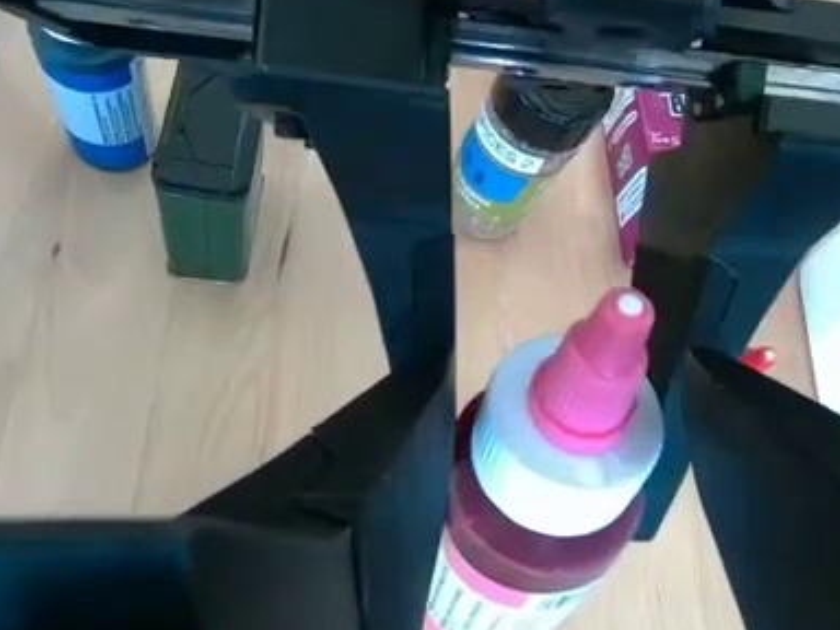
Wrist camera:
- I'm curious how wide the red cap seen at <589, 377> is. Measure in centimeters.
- About 1.2 centimeters, judging by the image.
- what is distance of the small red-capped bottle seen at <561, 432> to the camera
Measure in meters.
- 0.097 meters or so.
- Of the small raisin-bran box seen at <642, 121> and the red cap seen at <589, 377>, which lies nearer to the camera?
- The red cap, I think.
